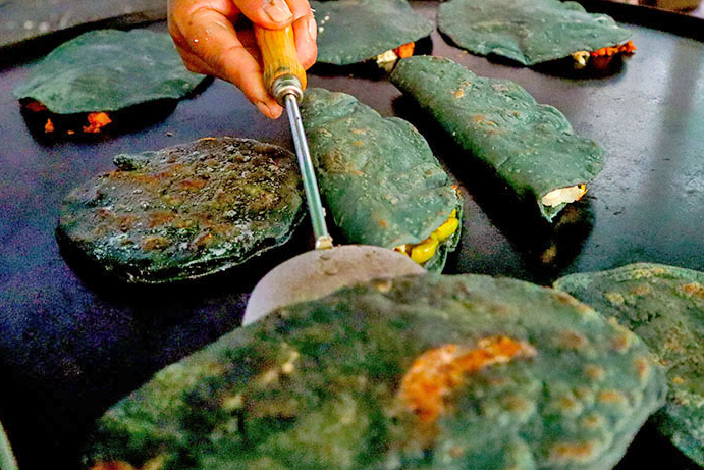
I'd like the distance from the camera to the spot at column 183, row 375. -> About 45.1 centimeters from the camera.
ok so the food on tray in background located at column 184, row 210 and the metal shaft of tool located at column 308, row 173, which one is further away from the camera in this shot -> The food on tray in background.
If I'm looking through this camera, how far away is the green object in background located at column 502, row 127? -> Approximately 72.0 centimeters.
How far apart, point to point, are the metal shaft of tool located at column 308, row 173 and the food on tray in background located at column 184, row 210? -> My estimate is 13.5 centimeters.
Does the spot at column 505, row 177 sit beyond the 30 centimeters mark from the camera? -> Yes
